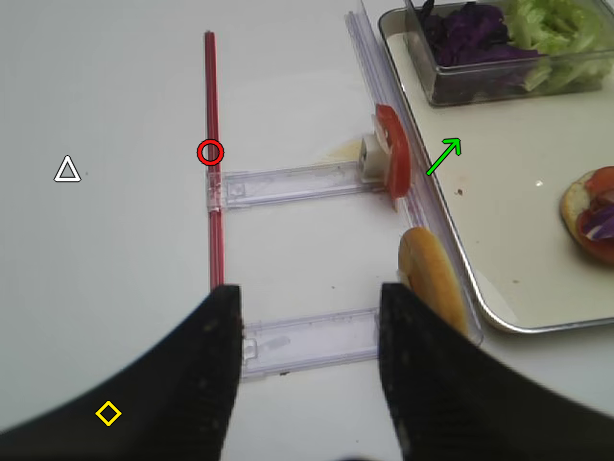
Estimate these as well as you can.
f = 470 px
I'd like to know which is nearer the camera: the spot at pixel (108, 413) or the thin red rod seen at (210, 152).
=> The spot at pixel (108, 413).
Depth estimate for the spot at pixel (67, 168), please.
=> ~42.7 centimetres.
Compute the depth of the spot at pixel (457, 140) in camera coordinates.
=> ~43.4 centimetres.
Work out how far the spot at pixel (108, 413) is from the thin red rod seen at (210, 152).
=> ~38.3 centimetres.
